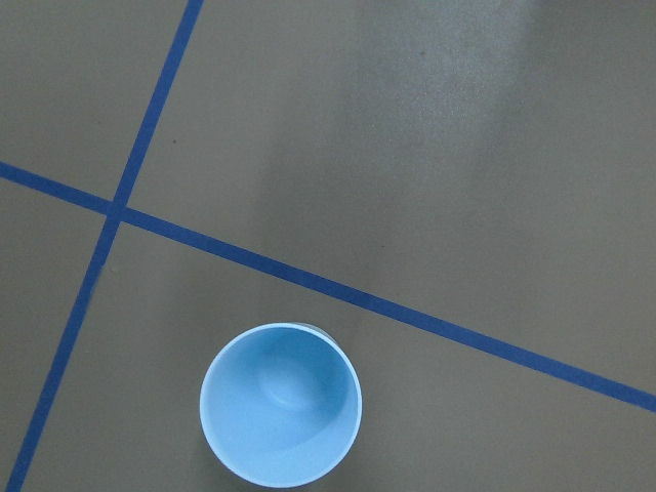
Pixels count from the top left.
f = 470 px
**the depth at the spot at pixel (86, 258)?**
31.6 centimetres

**Need depth of the spot at pixel (391, 384) from the camera.**
30.4 centimetres

**how far away is the spot at pixel (546, 290) from the camera in this shot**
30.0 centimetres

**is the camera less than 50 centimetres away from the spot at pixel (341, 226)
Return a boolean.**
true

**How far is the spot at pixel (341, 226) from the spot at pixel (86, 258)?**
17.2 centimetres

**Tell me how far into the scene the spot at pixel (508, 358) sits, measured from the camera.**
30.1 centimetres

**How far is the spot at pixel (203, 108) from where the picture was taken?**
31.4 centimetres

**The spot at pixel (203, 235) — depth?**
31.2 centimetres

